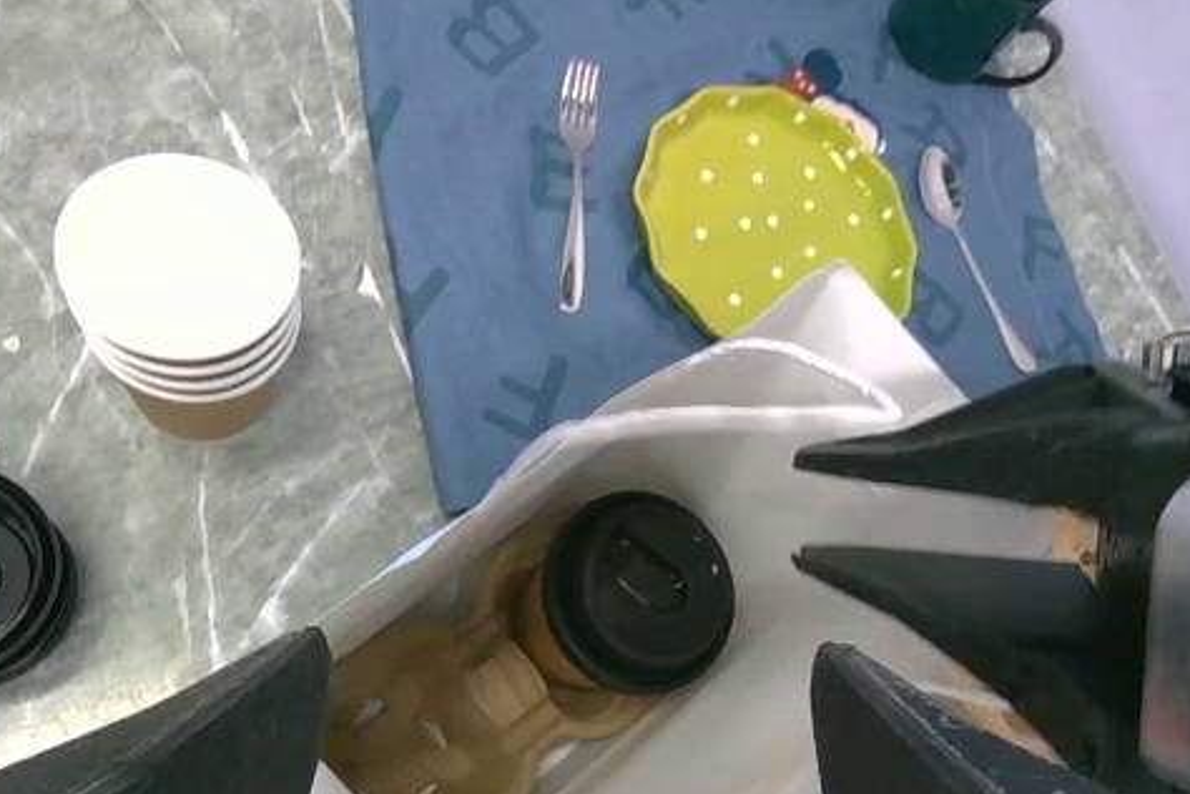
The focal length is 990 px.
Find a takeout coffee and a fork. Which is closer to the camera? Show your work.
Takeout coffee: pixel (633, 594), depth ≈ 40.8 cm
Fork: pixel (576, 177), depth ≈ 59.3 cm
Compare the depths: 40.8 < 59.3
Closer to the camera: takeout coffee
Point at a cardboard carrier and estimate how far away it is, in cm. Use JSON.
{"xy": [420, 714], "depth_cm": 46.8}
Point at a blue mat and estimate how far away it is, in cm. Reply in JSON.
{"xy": [485, 237], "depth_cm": 56.1}
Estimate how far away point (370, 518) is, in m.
0.508
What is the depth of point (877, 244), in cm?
65.3
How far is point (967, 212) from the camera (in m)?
0.699
